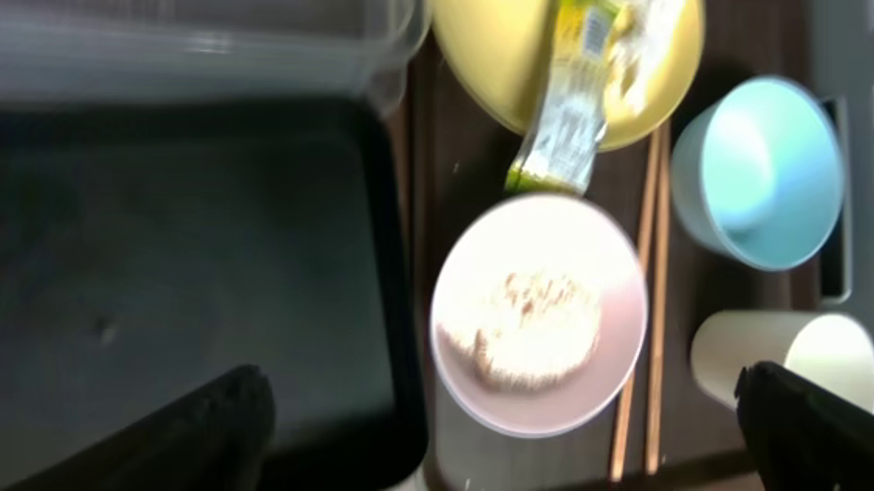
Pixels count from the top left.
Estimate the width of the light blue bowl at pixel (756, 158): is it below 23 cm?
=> yep
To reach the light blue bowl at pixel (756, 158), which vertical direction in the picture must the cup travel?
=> up
